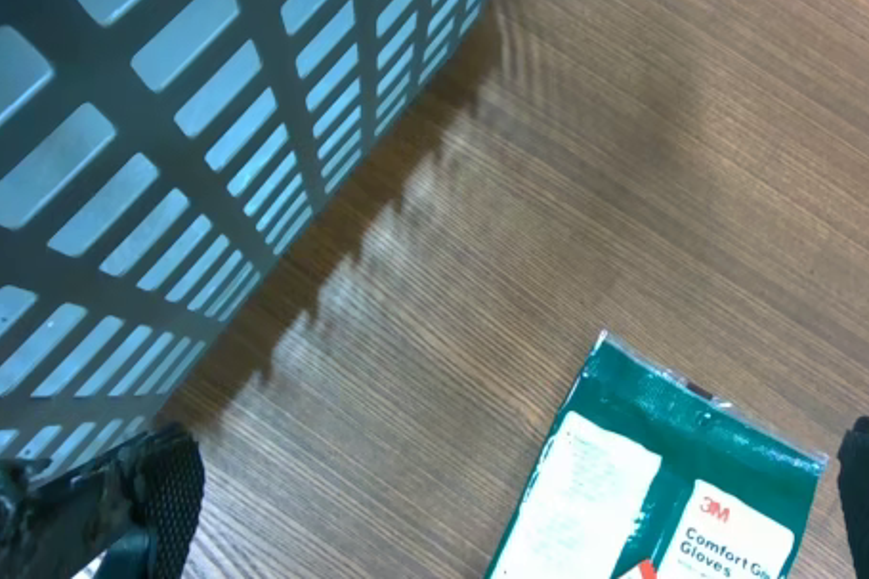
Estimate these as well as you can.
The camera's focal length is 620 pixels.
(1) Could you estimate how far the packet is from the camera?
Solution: roughly 30.2 centimetres
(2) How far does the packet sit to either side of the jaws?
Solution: right 7.1 centimetres
